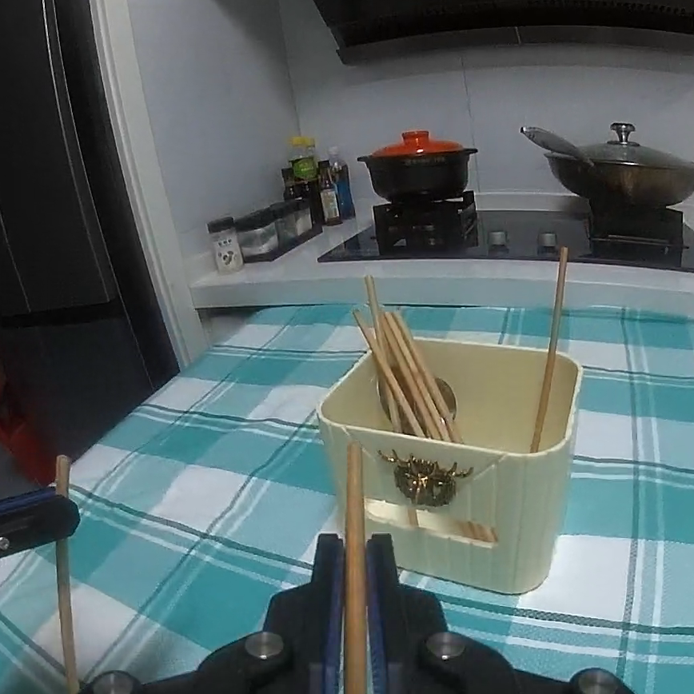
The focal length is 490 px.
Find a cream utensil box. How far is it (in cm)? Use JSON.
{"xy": [476, 512], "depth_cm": 28.0}
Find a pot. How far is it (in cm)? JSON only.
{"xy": [414, 169], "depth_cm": 85.2}
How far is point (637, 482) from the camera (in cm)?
36.8
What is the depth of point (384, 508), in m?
0.33
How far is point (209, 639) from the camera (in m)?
0.32
